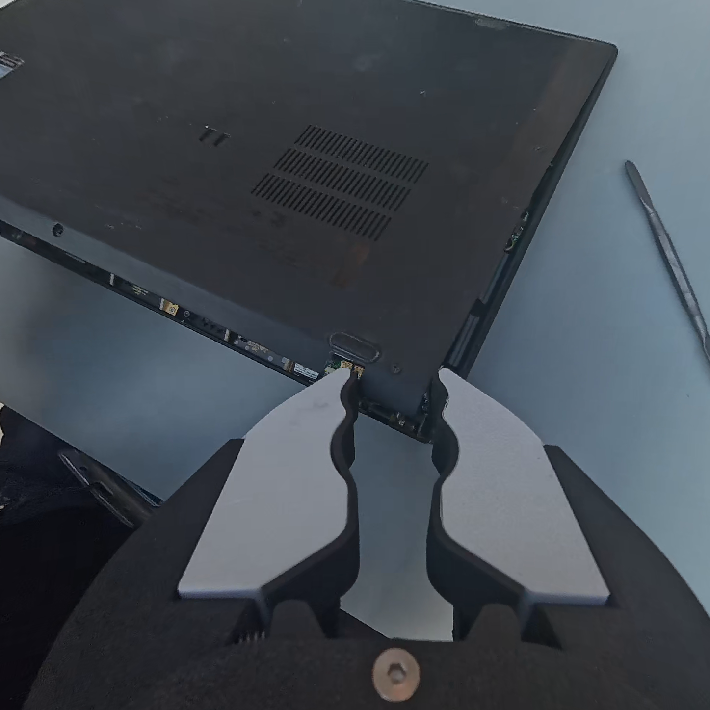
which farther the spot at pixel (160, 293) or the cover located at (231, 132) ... cover located at (231, 132)
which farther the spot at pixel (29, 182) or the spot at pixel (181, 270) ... spot at pixel (29, 182)
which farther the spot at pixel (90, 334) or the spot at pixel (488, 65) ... spot at pixel (90, 334)
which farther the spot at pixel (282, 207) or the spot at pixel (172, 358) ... spot at pixel (172, 358)
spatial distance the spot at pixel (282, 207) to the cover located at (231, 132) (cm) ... 5.4
